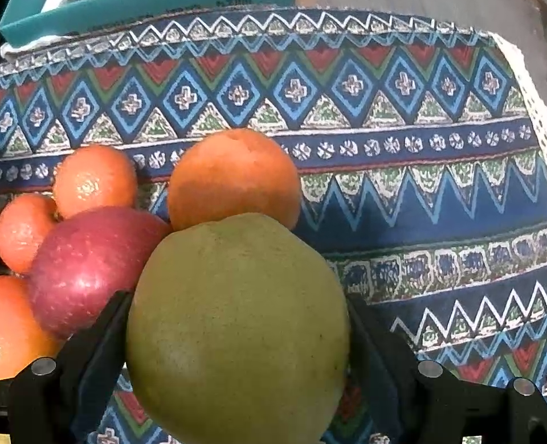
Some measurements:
Do you think the spot at (413, 247) or the green pear at (237, 338) is closer to the camera?
Answer: The green pear at (237, 338).
Depth of the spot at (261, 145) from the viewer in cm?
Answer: Approximately 15.2 centimetres.
The spot at (52, 141) is how far from the camera in cm?
Answer: Approximately 20.2 centimetres.
Say the depth of the spot at (496, 8). I need it in cm.
Answer: Approximately 85.1 centimetres.
Can you tell how far the spot at (302, 336) is from the camera in cm?
Answer: Approximately 8.1 centimetres.
How far away does the spot at (9, 52) sit from the point where this was shot in cm?
Answer: Approximately 30.3 centimetres.
Estimate the distance that separates the spot at (302, 336) and the green pear at (237, 338). I need it in cm.
Answer: Approximately 1.6 centimetres.
